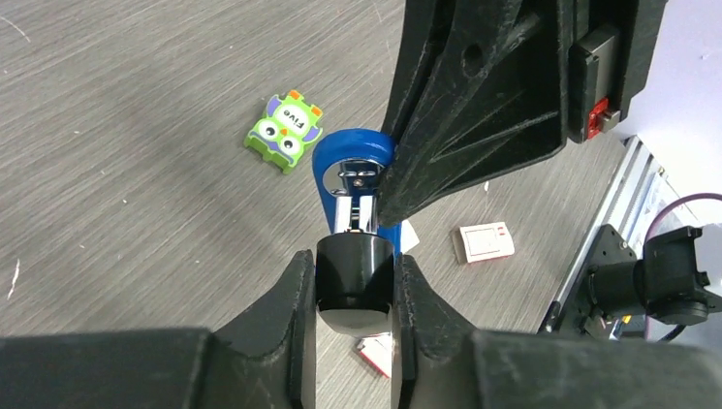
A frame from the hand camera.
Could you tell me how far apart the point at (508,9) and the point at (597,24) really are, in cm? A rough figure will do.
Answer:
4 cm
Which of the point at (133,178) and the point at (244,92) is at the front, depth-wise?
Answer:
the point at (133,178)
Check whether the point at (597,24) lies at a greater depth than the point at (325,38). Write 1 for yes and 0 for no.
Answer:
0
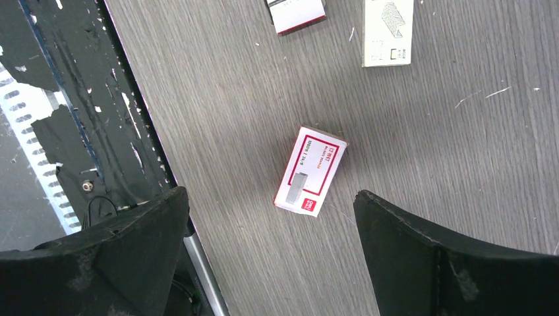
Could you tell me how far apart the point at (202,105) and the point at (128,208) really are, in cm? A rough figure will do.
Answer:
12 cm
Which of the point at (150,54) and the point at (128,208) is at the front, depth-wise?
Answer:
the point at (150,54)
